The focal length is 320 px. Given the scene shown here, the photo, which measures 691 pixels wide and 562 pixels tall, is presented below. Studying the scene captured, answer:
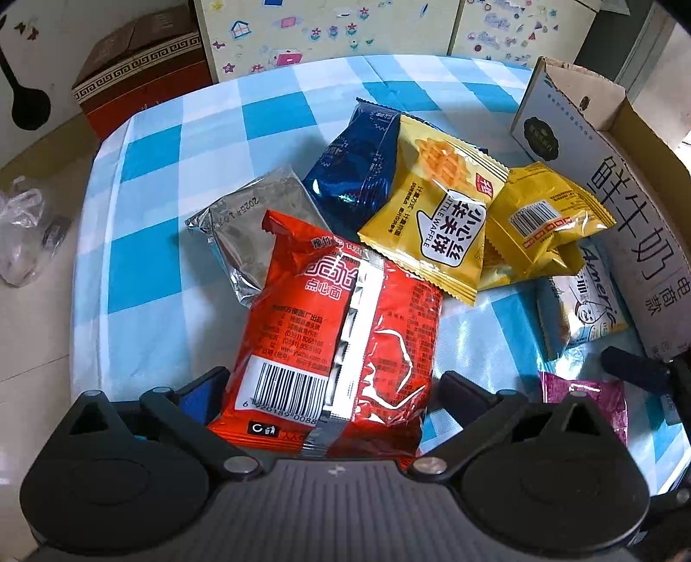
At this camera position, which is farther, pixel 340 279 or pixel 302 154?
pixel 302 154

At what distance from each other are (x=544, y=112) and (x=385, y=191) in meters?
0.17

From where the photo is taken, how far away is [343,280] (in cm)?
12.2

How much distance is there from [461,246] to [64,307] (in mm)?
654

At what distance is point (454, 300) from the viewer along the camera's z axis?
165 mm

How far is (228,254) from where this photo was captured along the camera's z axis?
147 millimetres

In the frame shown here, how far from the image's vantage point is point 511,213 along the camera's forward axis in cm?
14.7

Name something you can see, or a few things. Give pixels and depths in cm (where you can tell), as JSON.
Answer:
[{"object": "pink packet", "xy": [609, 400]}, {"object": "red carton", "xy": [143, 82], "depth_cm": 32.9}, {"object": "bag", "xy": [21, 233]}, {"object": "red noodle packet", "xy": [328, 328], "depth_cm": 11.7}, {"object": "checked tablecloth", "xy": [172, 259], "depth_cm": 17.6}]

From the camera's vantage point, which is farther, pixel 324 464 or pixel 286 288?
pixel 286 288

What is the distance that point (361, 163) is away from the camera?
157 mm

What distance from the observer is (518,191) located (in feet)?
0.49

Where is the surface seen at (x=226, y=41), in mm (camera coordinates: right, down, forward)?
(-101, -234, 212)

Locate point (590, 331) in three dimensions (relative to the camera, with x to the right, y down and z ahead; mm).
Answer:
(149, 20, 145)

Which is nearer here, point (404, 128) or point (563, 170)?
point (404, 128)

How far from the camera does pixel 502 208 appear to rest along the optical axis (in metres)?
0.15

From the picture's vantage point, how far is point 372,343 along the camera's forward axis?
12.1 cm

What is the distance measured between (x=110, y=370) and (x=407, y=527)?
0.18 m

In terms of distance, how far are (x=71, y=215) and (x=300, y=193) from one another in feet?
2.30
